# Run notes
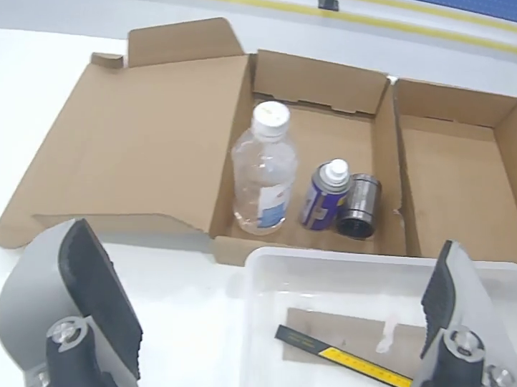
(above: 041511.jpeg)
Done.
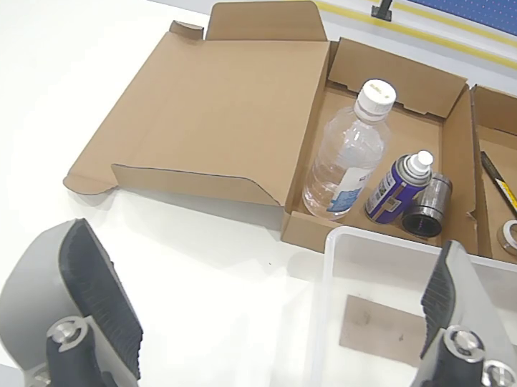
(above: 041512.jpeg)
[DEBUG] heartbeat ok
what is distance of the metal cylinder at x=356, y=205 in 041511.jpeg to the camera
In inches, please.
~16.6 inches.

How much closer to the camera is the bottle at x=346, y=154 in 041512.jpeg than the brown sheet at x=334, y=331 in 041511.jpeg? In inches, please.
2.5 inches.

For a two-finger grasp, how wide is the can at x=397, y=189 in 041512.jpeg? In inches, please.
~1.6 inches.

